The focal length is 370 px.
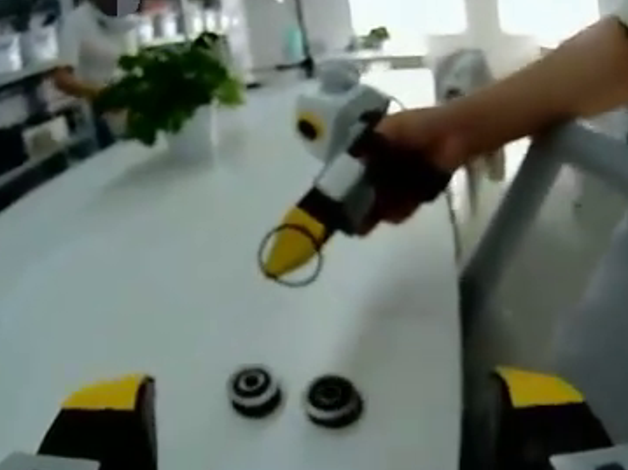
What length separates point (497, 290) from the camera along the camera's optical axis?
330mm

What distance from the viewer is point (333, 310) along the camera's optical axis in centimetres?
36.4

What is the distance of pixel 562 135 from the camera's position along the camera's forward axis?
0.851ft

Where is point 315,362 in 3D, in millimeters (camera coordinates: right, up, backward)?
(2, -110, -308)

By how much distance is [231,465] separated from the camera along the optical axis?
0.228 meters

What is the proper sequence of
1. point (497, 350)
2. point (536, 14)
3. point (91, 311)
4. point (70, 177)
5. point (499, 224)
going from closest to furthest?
point (497, 350) → point (499, 224) → point (91, 311) → point (70, 177) → point (536, 14)

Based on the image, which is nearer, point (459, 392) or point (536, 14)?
point (459, 392)

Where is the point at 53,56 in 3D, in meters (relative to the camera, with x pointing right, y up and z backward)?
(-1.668, 1.095, -1.732)

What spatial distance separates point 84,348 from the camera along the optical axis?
1.126ft

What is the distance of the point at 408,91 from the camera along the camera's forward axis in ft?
4.138

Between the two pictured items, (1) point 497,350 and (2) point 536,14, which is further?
(2) point 536,14

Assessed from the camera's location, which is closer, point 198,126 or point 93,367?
point 93,367

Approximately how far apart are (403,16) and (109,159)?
179.62 inches

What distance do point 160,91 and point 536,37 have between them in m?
5.095

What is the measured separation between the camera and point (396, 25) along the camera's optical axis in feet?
14.218

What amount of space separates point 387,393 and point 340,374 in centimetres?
4.4

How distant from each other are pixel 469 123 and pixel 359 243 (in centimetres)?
21.8

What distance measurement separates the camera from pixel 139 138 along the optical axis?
81.4cm

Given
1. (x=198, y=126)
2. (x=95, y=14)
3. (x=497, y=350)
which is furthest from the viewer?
(x=95, y=14)

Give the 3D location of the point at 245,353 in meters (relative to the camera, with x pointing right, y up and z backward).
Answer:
(-0.062, -0.110, -0.326)

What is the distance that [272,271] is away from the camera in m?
0.251

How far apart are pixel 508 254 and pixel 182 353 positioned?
1.075 ft

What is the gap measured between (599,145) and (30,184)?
2.943 metres
